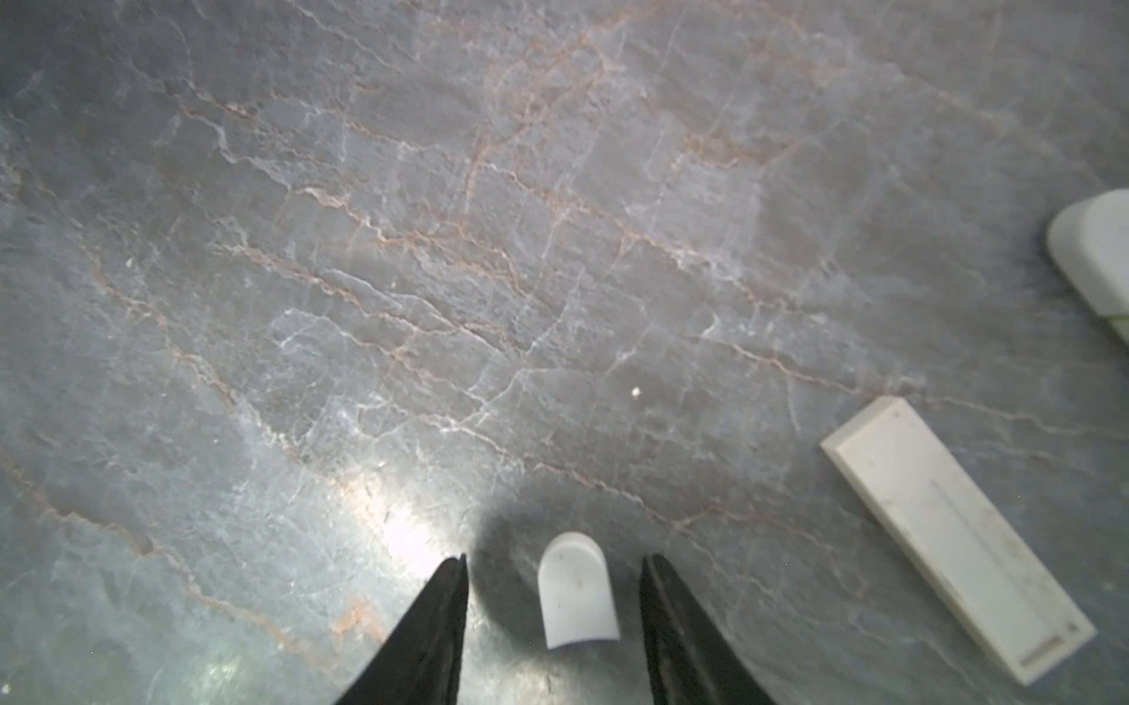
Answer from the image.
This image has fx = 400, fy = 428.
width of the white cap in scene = 1.7 centimetres
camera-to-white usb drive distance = 8.3 centimetres
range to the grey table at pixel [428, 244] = 10.8 centimetres
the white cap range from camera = 9.3 centimetres
